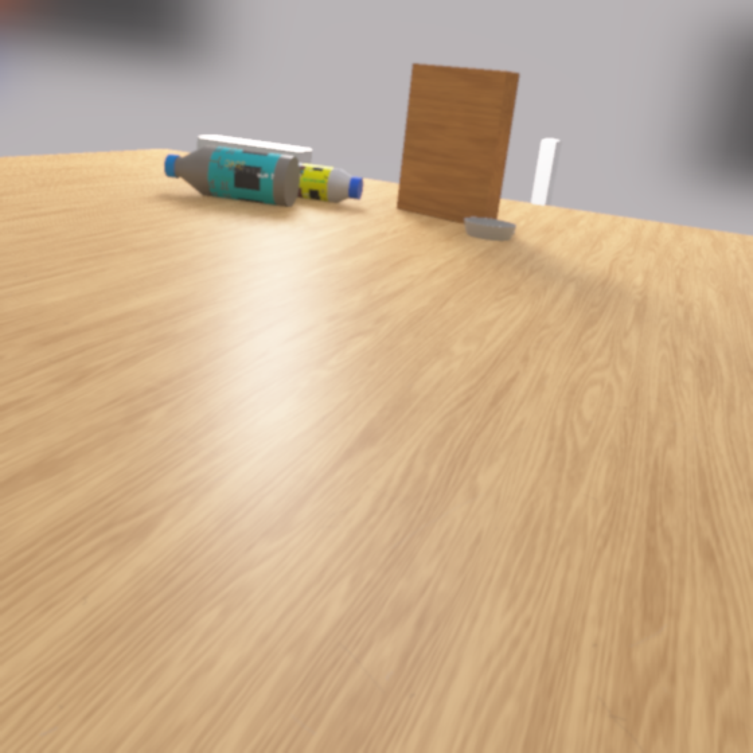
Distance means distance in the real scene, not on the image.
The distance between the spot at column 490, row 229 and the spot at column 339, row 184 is 24.5 cm.
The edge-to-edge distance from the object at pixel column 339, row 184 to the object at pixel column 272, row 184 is 4.0 cm.
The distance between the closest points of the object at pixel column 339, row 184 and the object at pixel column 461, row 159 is 4.8 cm.
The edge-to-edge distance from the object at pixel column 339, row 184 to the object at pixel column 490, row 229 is 17.7 cm.
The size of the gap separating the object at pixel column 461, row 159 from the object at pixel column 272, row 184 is 14.3 cm.
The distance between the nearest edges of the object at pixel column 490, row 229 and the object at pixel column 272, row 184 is 22.4 cm.
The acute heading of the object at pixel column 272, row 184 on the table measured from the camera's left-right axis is 12 deg.
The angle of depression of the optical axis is 20 deg.
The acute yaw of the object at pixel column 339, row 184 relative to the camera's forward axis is 79 deg.
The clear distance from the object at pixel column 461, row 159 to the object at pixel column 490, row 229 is 2.7 cm.
